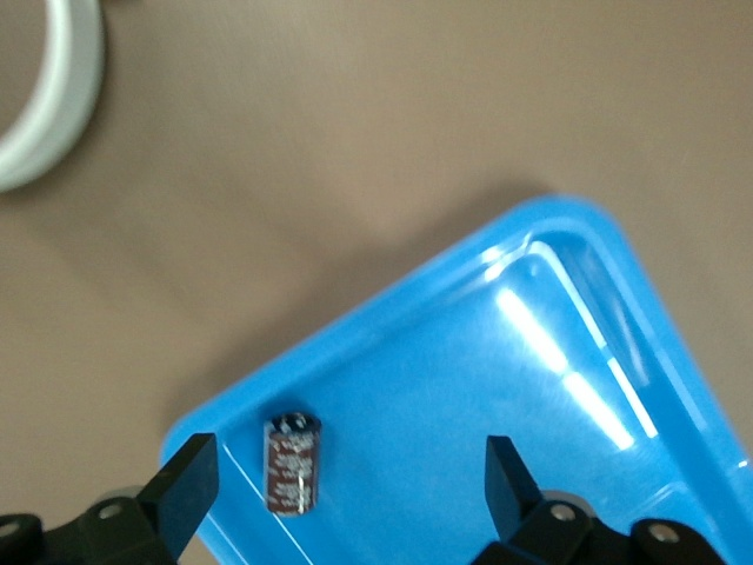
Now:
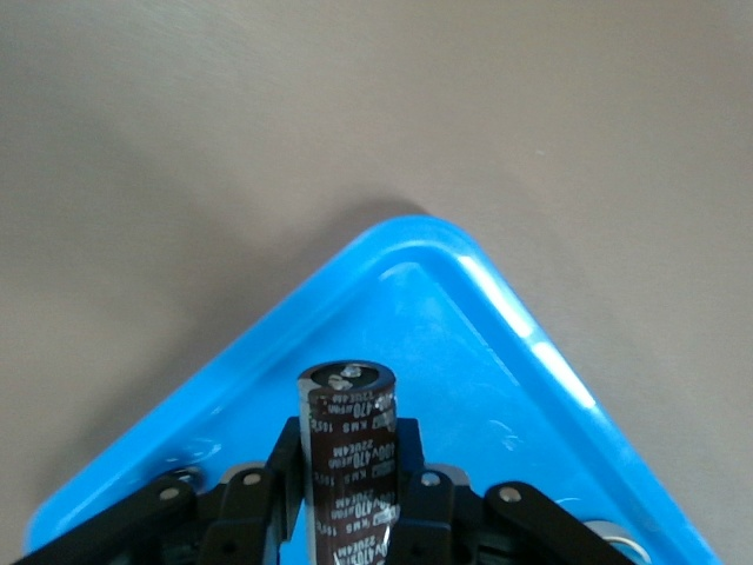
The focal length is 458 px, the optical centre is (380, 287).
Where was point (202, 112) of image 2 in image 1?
[369, 82]
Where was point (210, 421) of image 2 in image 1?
[327, 373]
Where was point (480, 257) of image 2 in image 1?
[621, 242]
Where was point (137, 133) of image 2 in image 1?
[307, 96]
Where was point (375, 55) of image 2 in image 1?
[535, 45]
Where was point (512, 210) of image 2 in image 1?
[646, 206]
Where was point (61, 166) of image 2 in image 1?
[237, 119]
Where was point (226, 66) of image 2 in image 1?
[397, 43]
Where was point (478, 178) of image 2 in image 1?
[617, 171]
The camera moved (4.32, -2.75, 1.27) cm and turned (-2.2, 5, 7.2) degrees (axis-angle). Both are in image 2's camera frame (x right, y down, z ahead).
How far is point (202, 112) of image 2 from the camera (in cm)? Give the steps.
Match in image 1: (369, 82)
Lens distortion: small
Corrected for the turn = (369, 82) rotated by (2.2, -5, -7.2) degrees = (301, 64)
Disparity in x = 301 - 202 = 99 px
Pixels from centre = 301 - 380 = -79 px
Depth = (focal length * move right - pixels from centre * move ahead) / disparity = (458 * 4.32 - (-79) * 1.27) / 99 = (1978.56 - (-100.33)) / 99 = 2078.89 / 99 = 21.0 cm
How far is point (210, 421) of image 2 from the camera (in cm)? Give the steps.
Match in image 1: (327, 373)
Lens distortion: small
Corrected for the turn = (327, 373) rotated by (2.2, -5, -7.2) degrees = (297, 364)
Disparity in x = 297 - 210 = 87 px
Pixels from centre = 297 - 380 = -83 px
Depth = (focal length * move right - pixels from centre * move ahead) / disparity = (458 * 4.32 - (-83) * 1.27) / 87 = (1978.56 - (-105.41)) / 87 = 2083.97 / 87 = 24.0 cm
